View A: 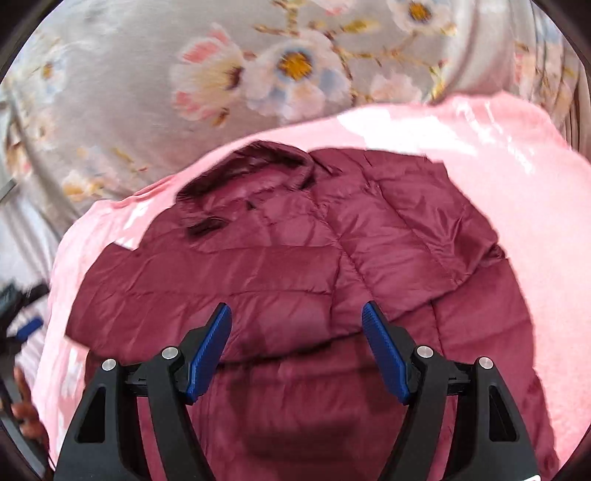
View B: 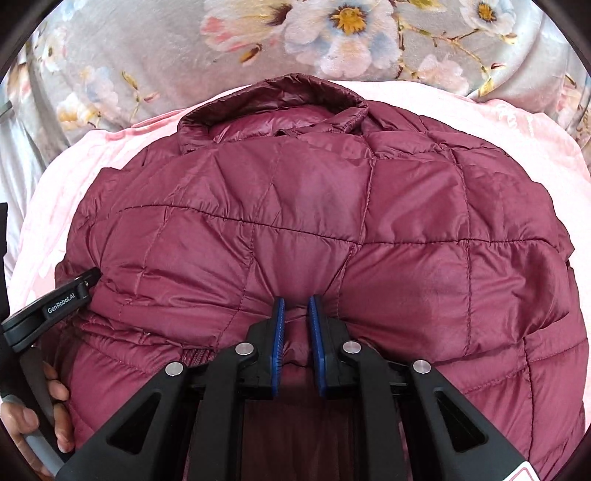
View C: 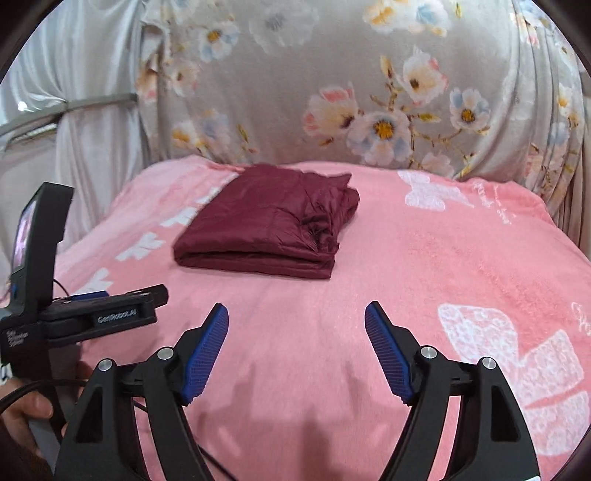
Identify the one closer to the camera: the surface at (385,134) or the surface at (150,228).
the surface at (150,228)
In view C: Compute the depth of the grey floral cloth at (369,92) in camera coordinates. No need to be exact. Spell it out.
fifty-four centimetres
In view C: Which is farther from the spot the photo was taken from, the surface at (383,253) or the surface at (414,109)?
the surface at (414,109)
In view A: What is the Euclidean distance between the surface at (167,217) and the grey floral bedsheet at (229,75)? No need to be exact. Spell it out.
thirty centimetres
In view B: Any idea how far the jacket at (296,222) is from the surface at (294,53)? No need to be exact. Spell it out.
forty centimetres
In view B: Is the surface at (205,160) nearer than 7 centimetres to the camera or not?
no
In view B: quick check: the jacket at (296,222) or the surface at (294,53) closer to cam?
the jacket at (296,222)
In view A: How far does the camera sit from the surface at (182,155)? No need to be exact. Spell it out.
forty-eight centimetres
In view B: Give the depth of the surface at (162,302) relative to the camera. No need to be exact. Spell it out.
eleven centimetres
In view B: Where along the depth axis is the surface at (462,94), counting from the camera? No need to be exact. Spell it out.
thirty-two centimetres
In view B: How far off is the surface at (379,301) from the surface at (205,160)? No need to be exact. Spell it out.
sixteen centimetres
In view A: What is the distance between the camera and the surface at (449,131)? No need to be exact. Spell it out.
thirty-two centimetres
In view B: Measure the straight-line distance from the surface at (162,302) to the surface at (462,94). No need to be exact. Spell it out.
sixty-one centimetres
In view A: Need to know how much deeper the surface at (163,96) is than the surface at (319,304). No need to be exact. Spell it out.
sixteen centimetres
